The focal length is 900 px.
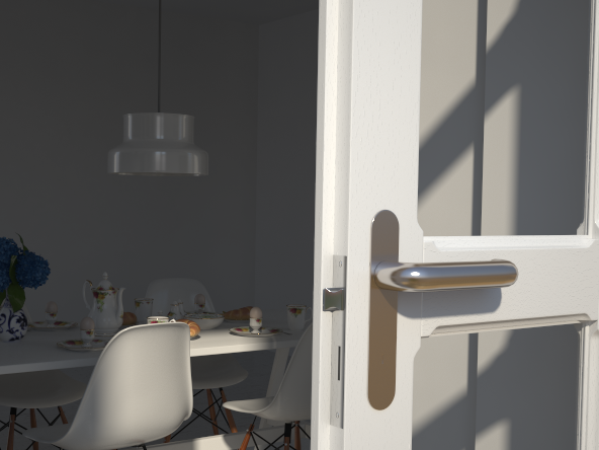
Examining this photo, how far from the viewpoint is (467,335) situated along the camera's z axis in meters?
1.69

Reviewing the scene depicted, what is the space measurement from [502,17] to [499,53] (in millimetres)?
60

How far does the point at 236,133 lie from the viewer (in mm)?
7071

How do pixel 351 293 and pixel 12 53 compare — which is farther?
pixel 12 53

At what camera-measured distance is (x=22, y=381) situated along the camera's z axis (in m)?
3.53

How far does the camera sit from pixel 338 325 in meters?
0.97

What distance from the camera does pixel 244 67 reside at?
280 inches

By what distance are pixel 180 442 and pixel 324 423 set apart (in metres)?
2.54

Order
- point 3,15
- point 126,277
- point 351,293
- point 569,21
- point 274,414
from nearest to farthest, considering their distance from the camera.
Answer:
1. point 351,293
2. point 569,21
3. point 274,414
4. point 3,15
5. point 126,277

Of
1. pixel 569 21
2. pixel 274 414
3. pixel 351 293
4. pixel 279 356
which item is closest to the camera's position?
pixel 351 293

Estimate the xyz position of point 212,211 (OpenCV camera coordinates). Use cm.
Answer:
(-67, -11, 695)

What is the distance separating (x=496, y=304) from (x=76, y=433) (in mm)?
1714

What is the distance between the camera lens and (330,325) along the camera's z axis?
98 cm

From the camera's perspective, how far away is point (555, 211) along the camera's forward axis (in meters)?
1.49

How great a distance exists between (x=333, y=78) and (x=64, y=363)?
1.94 m

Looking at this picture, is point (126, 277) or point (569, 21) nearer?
point (569, 21)

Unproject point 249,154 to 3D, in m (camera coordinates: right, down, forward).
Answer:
(-0.40, -0.56, 7.15)

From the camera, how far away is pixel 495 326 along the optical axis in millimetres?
1117

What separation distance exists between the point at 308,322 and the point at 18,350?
4.19 ft

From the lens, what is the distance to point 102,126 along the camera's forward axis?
250 inches

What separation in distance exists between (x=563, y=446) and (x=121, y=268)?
529 cm

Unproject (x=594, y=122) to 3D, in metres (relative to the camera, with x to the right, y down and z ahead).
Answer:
(0.39, -0.14, 1.23)

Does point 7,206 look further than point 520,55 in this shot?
Yes
